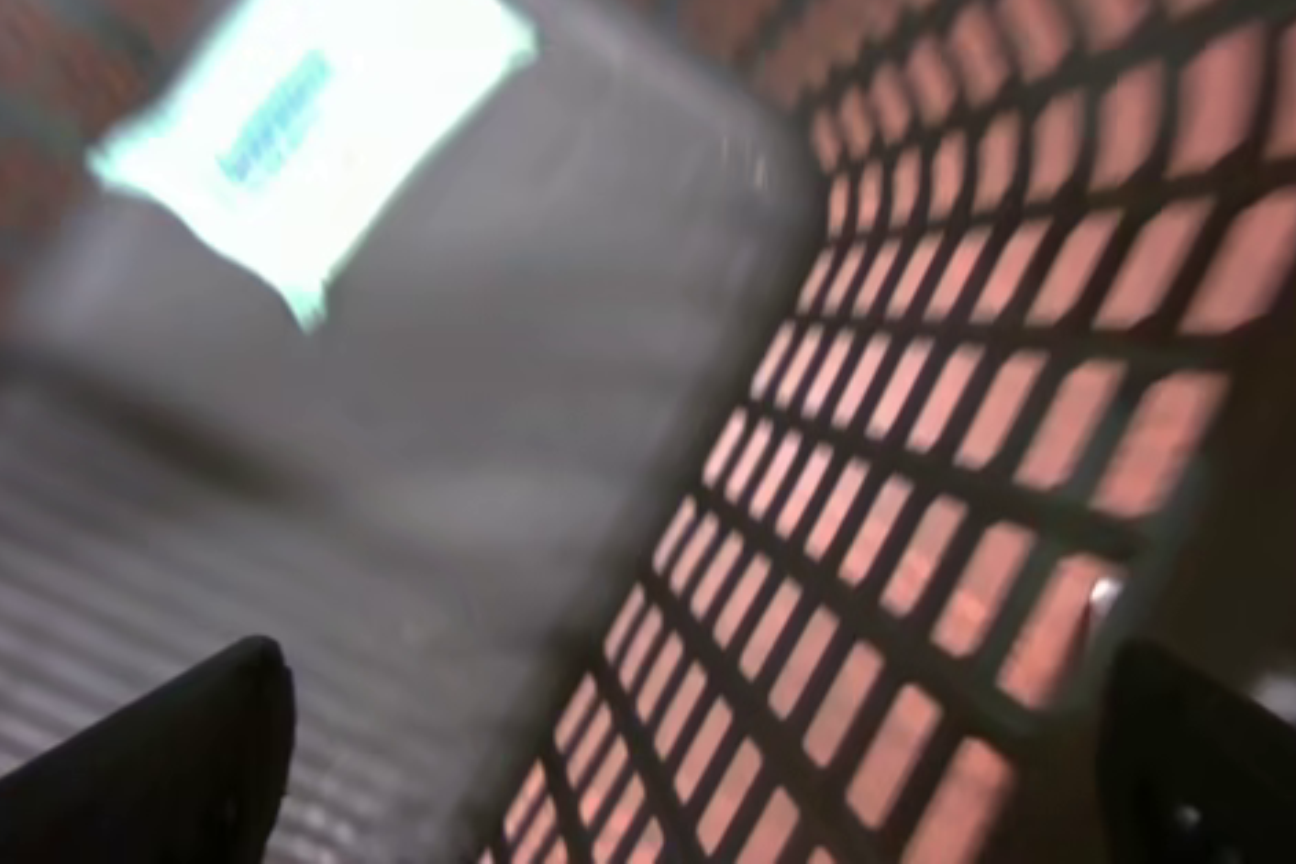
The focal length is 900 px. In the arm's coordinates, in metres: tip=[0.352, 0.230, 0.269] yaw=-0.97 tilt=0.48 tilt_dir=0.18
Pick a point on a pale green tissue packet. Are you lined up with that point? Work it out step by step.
Pale green tissue packet: at (367, 42)
Going straight down, the gripper lands at: (543, 444)
Offset right in the picture ≈ -0.062 m
Offset up in the picture ≈ 0.138 m
Picture right, in the arm's axes = (cos(yaw), sin(yaw)) = (cos(-0.97), sin(-0.97)) = (0.565, -0.825)
Picture up, in the arm's axes = (-sin(yaw), cos(yaw)) = (0.825, 0.565)
Move = offset right × picture right + offset up × picture up = -0.062 × (0.565, -0.825) + 0.138 × (0.825, 0.565) = (0.079, 0.129) m
Goal = tip + move = (0.352, 0.230) + (0.079, 0.129) = (0.431, 0.359) m
Length of the move = √(0.079² + 0.129²) = 0.151 m
Lined up (within 0.02 m)? 0.151 ≥ 0.02, so no
